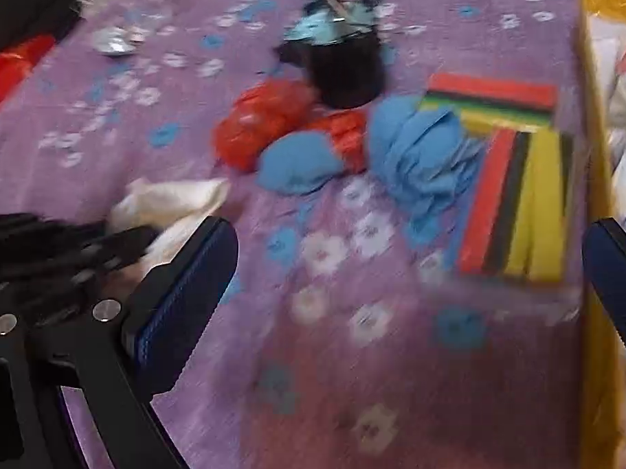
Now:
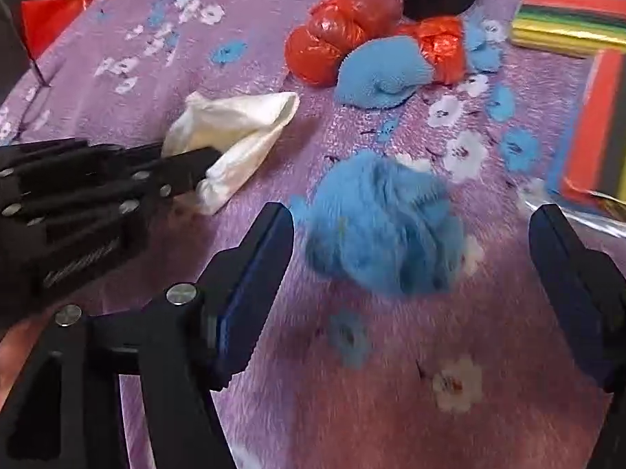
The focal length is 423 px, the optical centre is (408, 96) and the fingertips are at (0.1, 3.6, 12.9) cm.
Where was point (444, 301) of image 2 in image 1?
[359, 360]
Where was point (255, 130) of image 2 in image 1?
[190, 213]
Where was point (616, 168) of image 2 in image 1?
[504, 243]
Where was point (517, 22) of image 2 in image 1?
[422, 106]
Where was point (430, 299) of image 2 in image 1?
[347, 359]
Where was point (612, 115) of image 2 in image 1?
[501, 195]
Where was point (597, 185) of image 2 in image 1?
[487, 258]
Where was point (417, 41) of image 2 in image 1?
[329, 136]
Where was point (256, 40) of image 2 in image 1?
[189, 124]
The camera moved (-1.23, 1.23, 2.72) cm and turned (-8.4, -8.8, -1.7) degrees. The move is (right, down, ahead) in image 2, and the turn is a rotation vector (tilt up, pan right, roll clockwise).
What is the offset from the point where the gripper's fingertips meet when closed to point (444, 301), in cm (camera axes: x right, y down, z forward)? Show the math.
Match in image 1: (359, 360)
Lens distortion: too large to triangulate
Depth ≈ 14.3 cm
Right of the camera ≈ 1.3 cm
Down from the camera ≈ 7.6 cm
From the fingertips = (right, down, depth) - fingertips = (1.3, 7.6, 14.3) - (0.1, 3.6, 12.9) = (1.2, 4.0, 1.4) cm
If I closed now, would that point be between the fingertips? no
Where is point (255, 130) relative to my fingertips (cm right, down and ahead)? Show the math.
Match in image 1: (190, 213)
Lens distortion: too large to triangulate
Depth ≈ 18.4 cm
Right of the camera ≈ -7.0 cm
Down from the camera ≈ 1.5 cm
From the fingertips = (right, down, depth) - fingertips = (-7.0, 1.5, 18.4) - (0.1, 3.6, 12.9) = (-7.1, -2.1, 5.5) cm
If I closed now, would that point be between the fingertips? no
